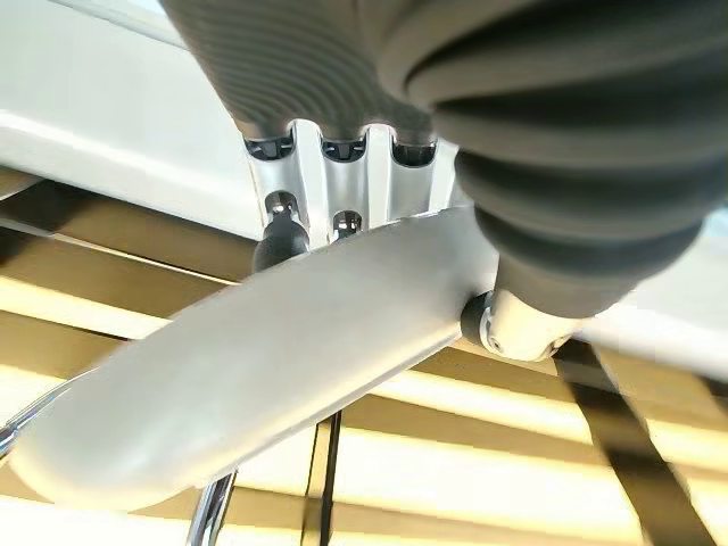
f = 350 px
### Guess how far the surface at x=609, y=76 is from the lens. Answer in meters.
0.040 m

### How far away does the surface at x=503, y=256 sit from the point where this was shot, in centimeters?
7.1 cm

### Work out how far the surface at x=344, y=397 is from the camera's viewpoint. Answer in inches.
4.2 in

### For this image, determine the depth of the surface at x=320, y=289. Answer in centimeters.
10.1 cm

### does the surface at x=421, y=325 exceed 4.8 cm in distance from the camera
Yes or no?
yes

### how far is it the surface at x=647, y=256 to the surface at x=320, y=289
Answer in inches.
2.9 in

